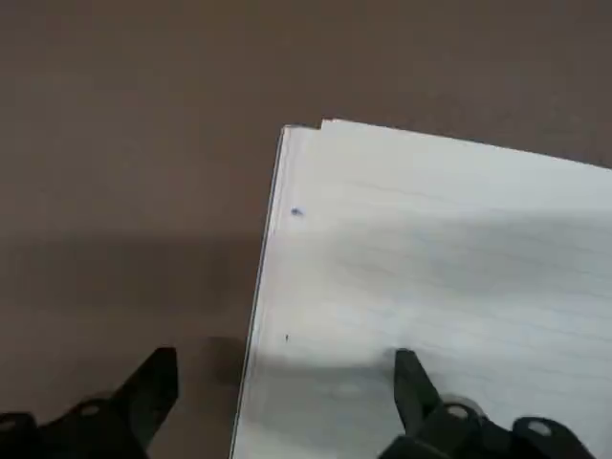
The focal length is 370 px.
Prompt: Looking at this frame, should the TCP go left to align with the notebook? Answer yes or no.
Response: No

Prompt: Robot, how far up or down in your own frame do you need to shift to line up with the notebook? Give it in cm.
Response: up: 4.4

